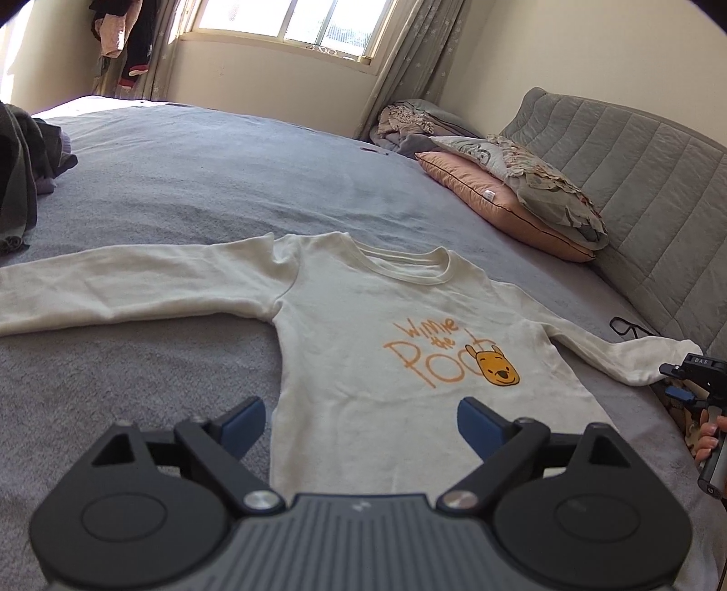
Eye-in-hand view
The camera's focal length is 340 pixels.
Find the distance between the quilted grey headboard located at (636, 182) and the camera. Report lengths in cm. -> 74.0
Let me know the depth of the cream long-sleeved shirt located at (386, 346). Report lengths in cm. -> 28.1
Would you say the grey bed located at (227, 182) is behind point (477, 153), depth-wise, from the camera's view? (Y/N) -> N
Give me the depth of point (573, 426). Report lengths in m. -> 0.265
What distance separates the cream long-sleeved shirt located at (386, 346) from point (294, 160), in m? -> 0.605
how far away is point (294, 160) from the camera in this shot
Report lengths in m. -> 0.710
